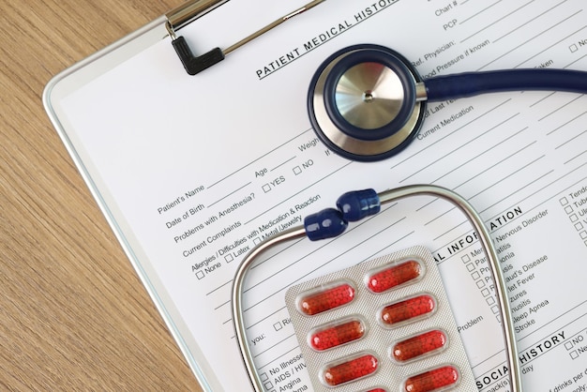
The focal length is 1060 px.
[request] Does a 3 cm opening suffice to grasp the stethoscope chest piece across its width? True or false?
[reply] false
[request] Measure the width of the red capsule @ 350,370 from the image. Answer in cm.
[reply] 0.7
[request] Estimate the physical length of the red capsule @ 350,370 from the picture. Answer in cm.
[reply] 2.1
[request] dist the stethoscope chest piece @ 366,102 to the red capsule @ 350,370? Answer in cm.
[reply] 10.2
